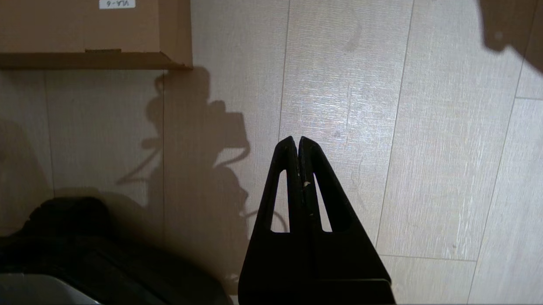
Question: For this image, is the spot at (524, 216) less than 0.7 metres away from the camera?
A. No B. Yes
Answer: B

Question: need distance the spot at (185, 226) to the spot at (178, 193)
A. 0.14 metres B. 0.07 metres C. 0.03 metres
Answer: B

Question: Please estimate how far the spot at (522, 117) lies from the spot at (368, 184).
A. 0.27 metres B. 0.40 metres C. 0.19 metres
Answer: A

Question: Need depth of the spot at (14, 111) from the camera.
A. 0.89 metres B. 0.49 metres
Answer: B

